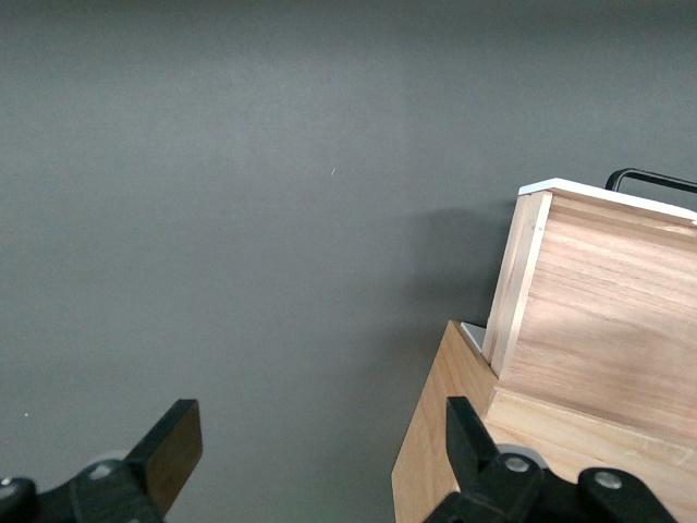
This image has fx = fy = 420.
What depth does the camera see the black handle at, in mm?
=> about 424 mm
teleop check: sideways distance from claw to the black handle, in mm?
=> right: 319 mm
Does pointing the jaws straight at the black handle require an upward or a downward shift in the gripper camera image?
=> up
